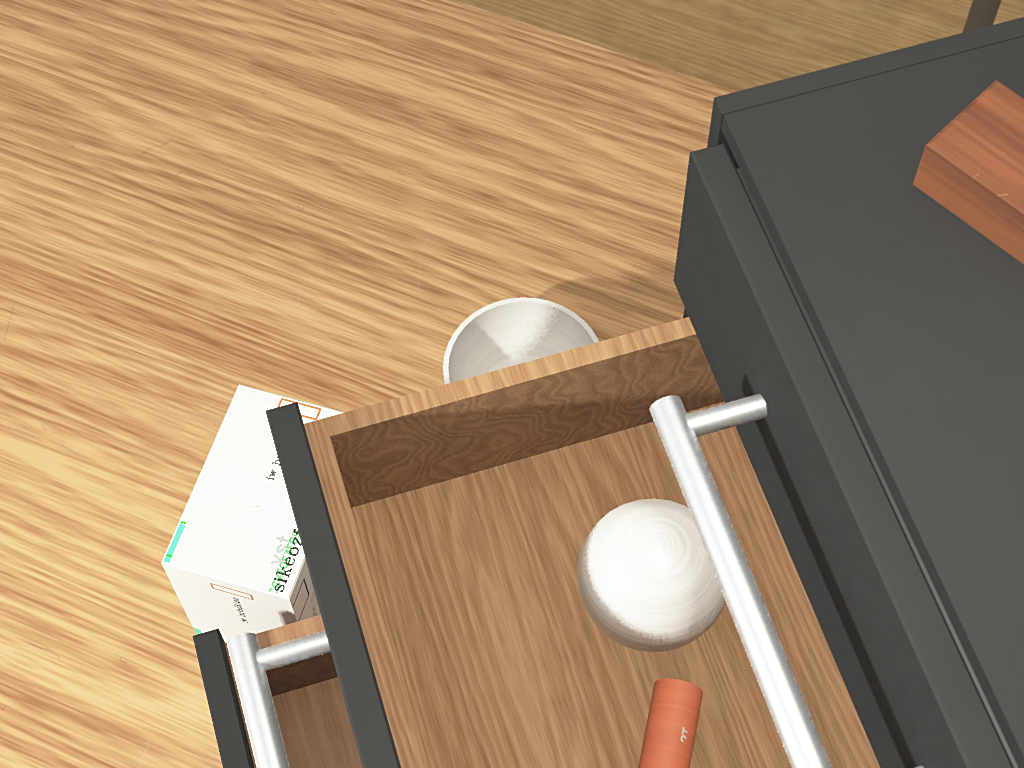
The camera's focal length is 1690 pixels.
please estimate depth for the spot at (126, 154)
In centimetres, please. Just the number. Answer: 111
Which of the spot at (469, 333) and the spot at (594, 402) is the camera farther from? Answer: spot at (469, 333)
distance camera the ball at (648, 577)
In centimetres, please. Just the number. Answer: 60
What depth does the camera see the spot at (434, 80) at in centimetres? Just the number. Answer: 114
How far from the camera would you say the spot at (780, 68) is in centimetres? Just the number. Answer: 207
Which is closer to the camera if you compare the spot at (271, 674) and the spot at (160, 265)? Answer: spot at (271, 674)
